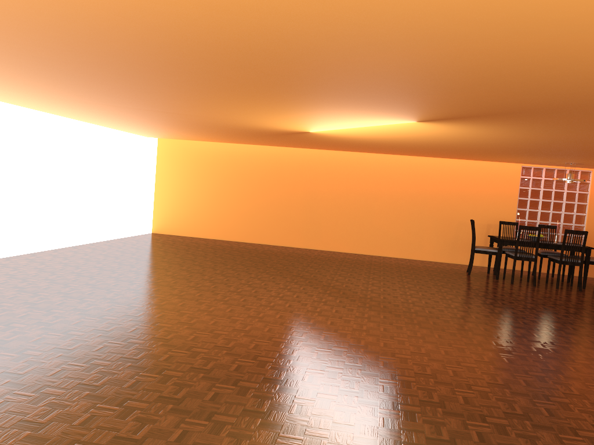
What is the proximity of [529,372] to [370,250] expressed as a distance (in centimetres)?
560

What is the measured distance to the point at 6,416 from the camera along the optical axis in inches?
85.1

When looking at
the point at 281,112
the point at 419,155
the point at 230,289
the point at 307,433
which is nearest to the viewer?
the point at 307,433

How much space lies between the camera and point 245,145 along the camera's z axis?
360 inches

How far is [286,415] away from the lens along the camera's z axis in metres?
2.39

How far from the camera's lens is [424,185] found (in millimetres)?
8670

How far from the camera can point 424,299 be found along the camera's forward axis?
5376 millimetres

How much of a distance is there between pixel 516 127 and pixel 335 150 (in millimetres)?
4734

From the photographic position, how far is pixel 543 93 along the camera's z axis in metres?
2.96

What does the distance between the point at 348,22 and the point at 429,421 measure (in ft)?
6.03

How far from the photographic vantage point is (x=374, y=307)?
15.8 feet

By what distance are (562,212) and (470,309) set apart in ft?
14.1

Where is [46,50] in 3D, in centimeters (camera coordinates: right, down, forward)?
(-141, -97, 290)

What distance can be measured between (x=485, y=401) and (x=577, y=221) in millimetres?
6673

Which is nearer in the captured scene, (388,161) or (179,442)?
(179,442)

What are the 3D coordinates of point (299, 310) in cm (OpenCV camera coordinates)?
(2, 76, 446)

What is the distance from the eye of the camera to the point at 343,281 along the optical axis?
6080mm

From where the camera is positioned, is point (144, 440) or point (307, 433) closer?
point (144, 440)

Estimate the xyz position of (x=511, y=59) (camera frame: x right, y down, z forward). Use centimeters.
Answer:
(97, -74, 233)

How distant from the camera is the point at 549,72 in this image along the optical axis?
98.3 inches

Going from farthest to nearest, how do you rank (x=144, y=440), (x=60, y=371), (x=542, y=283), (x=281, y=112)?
(x=542, y=283)
(x=281, y=112)
(x=60, y=371)
(x=144, y=440)

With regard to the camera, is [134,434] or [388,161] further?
[388,161]

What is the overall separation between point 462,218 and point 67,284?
625 cm
